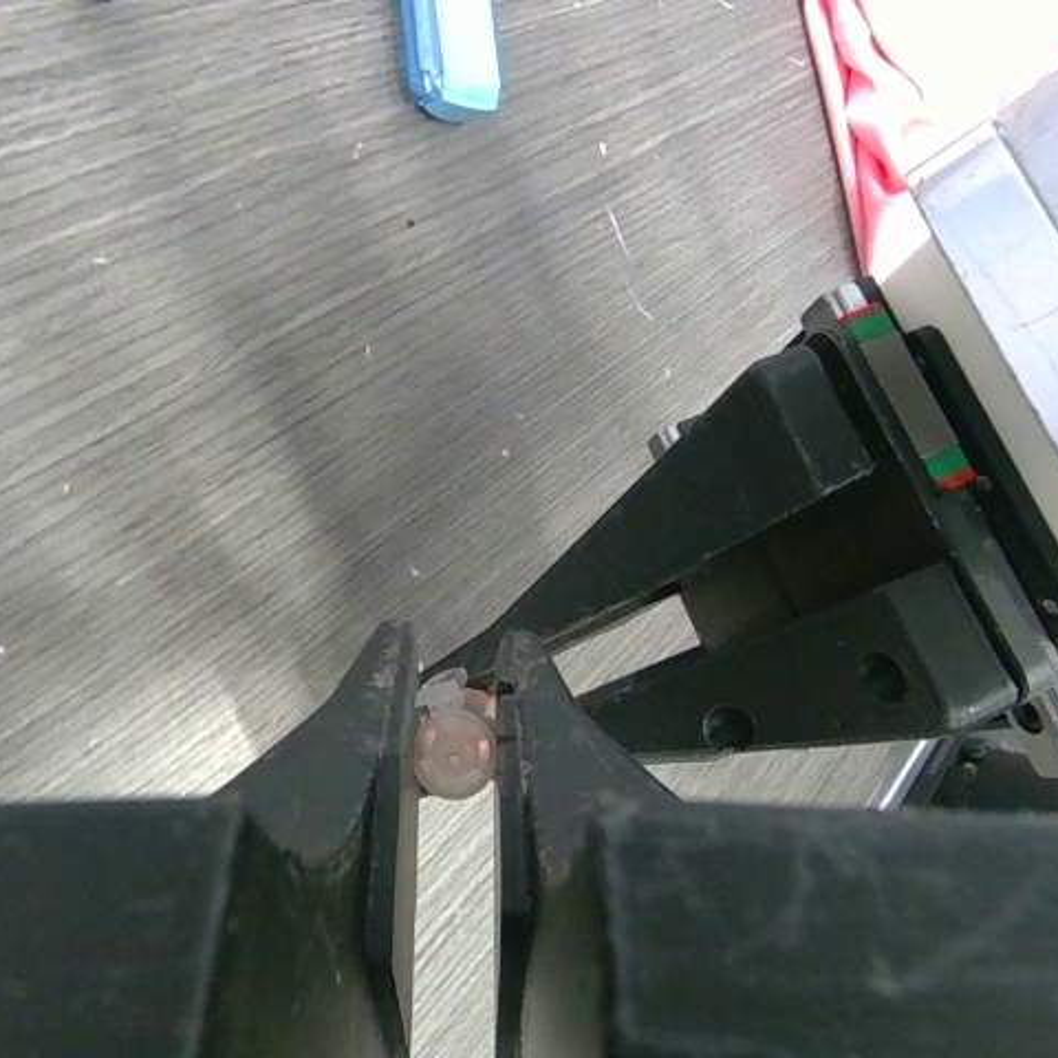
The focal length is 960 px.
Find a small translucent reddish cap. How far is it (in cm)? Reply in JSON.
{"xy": [455, 752], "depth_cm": 12.1}
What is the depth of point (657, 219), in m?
0.307
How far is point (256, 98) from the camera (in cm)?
21.1
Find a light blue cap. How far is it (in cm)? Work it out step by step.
Position in the image: (448, 54)
Edge pixels: (402, 64), (499, 55)
Size in the image = √((499 − 402)² + (64 − 55)²) = 97 px
Real size ≈ 2.5 cm
Depth = focal length × real size / size in the image = 960 × 2.5 / 97 = 24.7 cm
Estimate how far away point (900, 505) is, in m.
0.137
